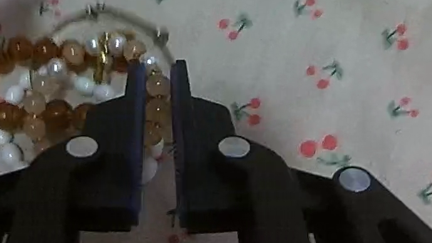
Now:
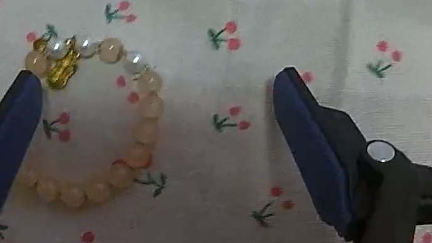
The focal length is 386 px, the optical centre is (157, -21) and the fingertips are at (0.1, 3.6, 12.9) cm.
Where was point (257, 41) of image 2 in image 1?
[424, 42]
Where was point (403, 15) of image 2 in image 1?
out of view
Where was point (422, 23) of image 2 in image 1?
out of view
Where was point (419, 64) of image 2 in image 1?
out of view
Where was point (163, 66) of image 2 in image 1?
[347, 58]
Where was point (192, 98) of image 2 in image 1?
[371, 87]
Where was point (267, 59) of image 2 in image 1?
out of view
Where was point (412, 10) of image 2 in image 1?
out of view
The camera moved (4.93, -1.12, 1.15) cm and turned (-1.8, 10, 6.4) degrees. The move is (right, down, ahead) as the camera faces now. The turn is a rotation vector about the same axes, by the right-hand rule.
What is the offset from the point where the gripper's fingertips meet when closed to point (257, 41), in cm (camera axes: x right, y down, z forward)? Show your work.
Match in image 1: (424, 42)
Lens distortion: too large to triangulate
Depth ≈ 13.1 cm
Right of the camera = (x − centre x) × depth ÷ focal length = (257 − 157) × 13.1 ÷ 386 = 3.4 cm
Down from the camera = (y − centre y) × depth ÷ focal length = (41 − (-21)) × 13.1 ÷ 386 = 2.1 cm
Offset = (right, down, depth) − fingertips = (3.4, 2.1, 13.1) − (0.1, 3.6, 12.9) = (3.3, -1.5, 0.2) cm
If I closed now, would that point be between the fingertips? maybe
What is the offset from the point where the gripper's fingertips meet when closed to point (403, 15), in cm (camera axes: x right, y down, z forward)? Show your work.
Match in image 1: out of view, so can't triangulate
Depth ≈ 12.1 cm
Right of the camera ≈ 9.1 cm
Down from the camera ≈ 1.4 cm
Offset = (right, down, depth) − fingertips = (9.1, 1.4, 12.1) − (0.1, 3.6, 12.9) = (9.0, -2.2, -0.8) cm
If I closed now, would that point be between the fingertips? no
